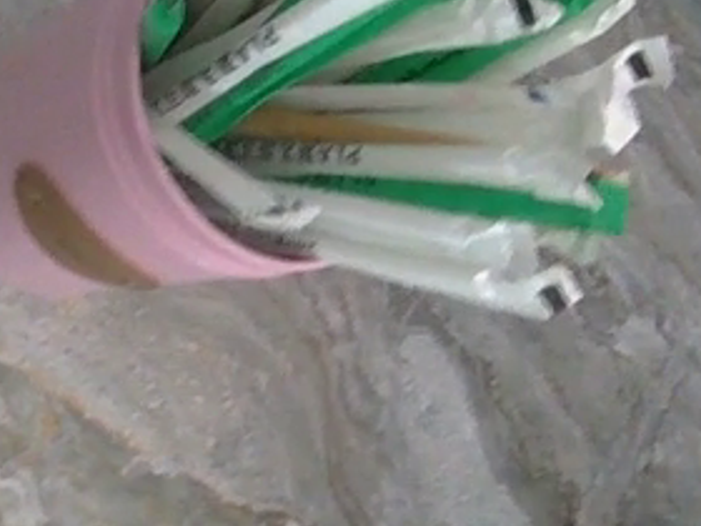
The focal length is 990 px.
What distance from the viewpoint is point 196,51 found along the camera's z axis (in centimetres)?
26.1

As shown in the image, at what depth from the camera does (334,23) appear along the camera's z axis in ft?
0.783

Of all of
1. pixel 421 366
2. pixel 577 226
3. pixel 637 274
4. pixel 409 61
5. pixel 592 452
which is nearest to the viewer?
pixel 577 226

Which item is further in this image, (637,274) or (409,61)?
(637,274)

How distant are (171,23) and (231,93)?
0.086 ft

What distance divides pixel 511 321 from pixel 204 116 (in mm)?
329

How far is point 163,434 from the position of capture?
413mm

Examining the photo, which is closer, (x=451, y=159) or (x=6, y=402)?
(x=451, y=159)

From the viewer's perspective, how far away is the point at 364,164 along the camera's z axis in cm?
26.3

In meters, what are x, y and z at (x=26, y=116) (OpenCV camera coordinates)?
(-0.098, -0.045, 0.287)

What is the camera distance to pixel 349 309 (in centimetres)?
48.7

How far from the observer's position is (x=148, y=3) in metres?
0.246

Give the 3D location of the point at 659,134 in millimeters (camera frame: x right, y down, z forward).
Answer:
(200, -85, 681)

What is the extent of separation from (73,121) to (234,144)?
0.050m

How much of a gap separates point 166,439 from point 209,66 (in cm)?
20.5

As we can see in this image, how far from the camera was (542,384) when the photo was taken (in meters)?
0.578

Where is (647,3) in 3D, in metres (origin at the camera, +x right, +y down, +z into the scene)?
(0.195, -0.173, 0.686)

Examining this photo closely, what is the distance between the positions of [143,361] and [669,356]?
38.4cm

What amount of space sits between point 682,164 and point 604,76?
1.499 ft

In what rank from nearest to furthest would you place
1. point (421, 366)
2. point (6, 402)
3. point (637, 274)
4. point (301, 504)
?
point (6, 402) → point (301, 504) → point (421, 366) → point (637, 274)

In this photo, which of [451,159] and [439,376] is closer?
[451,159]

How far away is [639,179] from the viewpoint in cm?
66.0

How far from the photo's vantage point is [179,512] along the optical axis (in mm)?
414
